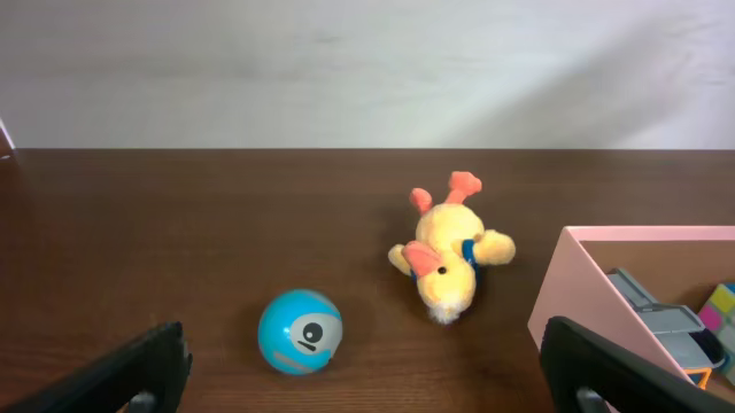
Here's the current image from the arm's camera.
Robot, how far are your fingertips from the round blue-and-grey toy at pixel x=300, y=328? 0.160m
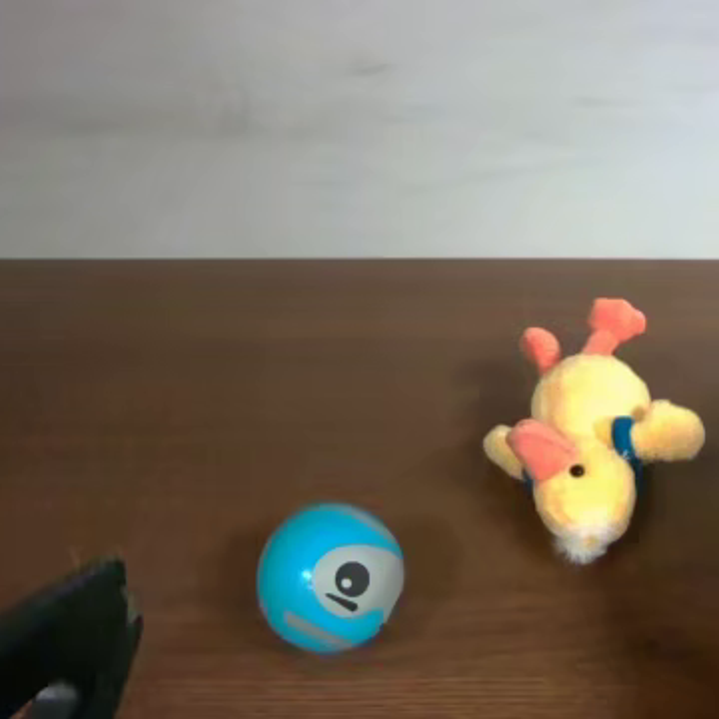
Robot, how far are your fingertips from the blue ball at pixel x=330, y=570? 0.158m
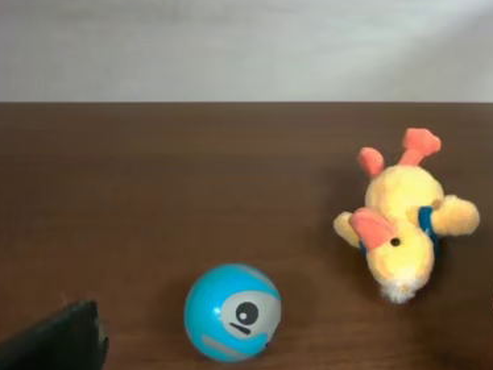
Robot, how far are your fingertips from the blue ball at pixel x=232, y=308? 0.157m
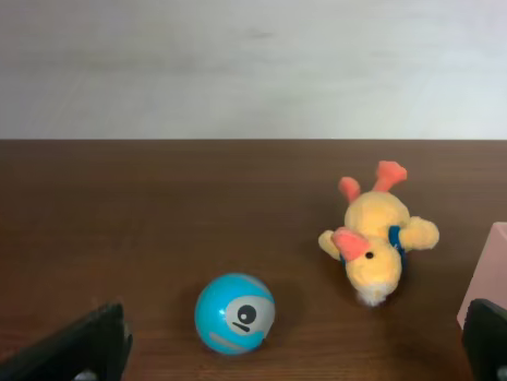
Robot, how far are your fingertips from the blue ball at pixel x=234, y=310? 0.157m
